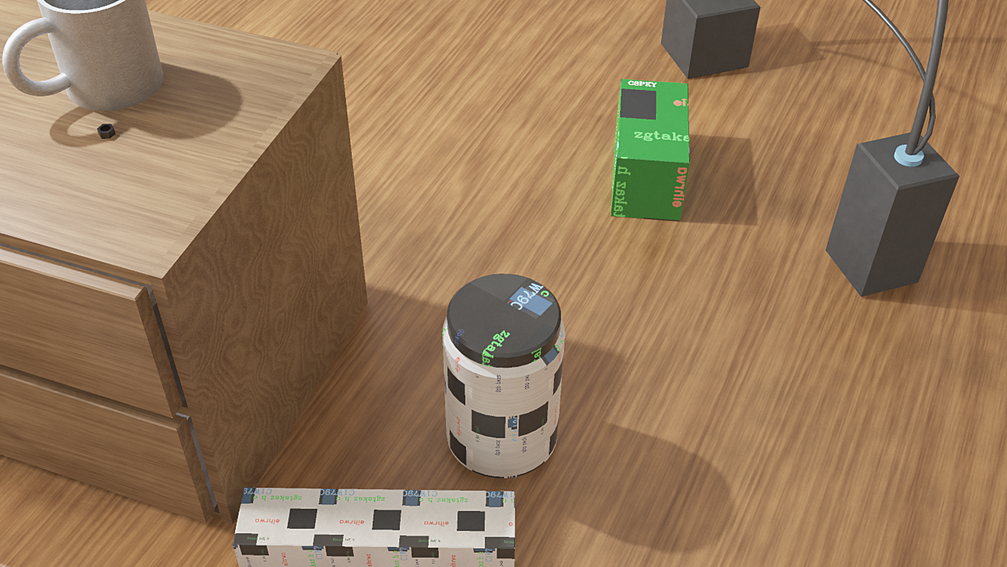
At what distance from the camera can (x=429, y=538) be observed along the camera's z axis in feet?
2.606

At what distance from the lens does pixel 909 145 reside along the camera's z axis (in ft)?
3.085

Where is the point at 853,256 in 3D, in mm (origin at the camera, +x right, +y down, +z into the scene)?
(312, -24, 1009)

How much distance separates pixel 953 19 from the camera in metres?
1.334

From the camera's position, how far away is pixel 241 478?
83.6 centimetres

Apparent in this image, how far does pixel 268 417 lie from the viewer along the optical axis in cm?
85.6

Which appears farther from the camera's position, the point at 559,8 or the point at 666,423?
the point at 559,8

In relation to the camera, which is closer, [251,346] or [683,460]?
[251,346]

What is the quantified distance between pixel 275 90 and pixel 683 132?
16.77 inches

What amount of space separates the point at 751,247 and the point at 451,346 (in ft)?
1.253

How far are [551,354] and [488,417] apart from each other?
68 mm

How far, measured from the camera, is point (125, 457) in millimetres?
802

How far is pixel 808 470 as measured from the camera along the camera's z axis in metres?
0.882

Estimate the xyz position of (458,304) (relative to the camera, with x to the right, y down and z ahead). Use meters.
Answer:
(-0.032, 0.015, 0.803)

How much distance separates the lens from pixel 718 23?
120.2cm

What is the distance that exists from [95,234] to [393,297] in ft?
1.178

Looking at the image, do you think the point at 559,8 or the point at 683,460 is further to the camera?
the point at 559,8
